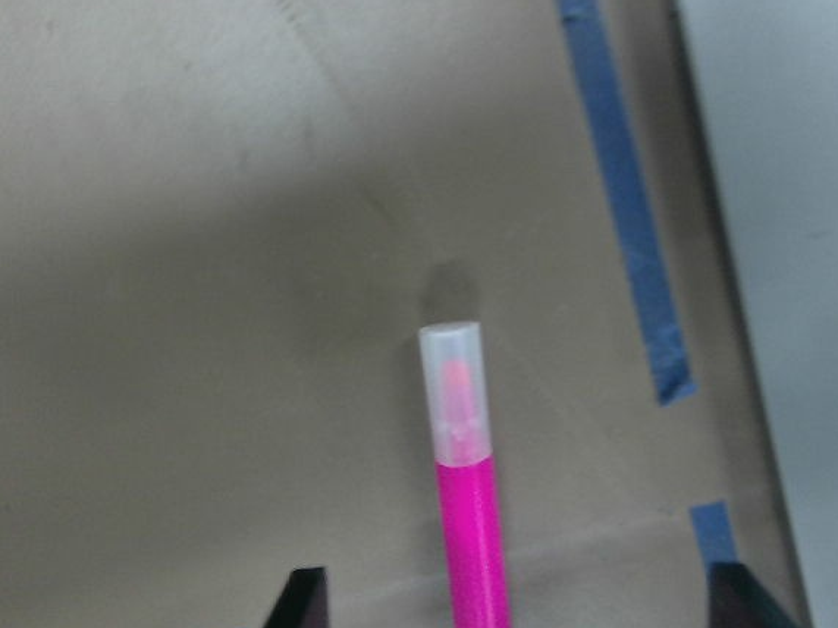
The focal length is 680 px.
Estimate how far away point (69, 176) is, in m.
0.179
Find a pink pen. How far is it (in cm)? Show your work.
Pixel: (473, 542)
Opposite edges: (440, 510), (497, 504)
Span in the image = sqrt((497 - 440)^2 + (510 - 504)^2) = 57 px
Actual span: about 1.5 cm
Depth = focal length * actual span / span in the image = 680 * 1.5 / 57 = 17.9 cm
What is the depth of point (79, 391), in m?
0.190
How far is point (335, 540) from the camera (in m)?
0.196
